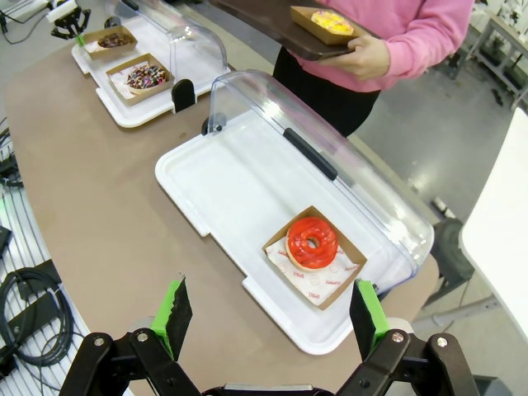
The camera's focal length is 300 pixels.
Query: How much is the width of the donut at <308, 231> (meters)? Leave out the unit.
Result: 0.091
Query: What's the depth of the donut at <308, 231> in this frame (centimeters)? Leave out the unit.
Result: 50.2
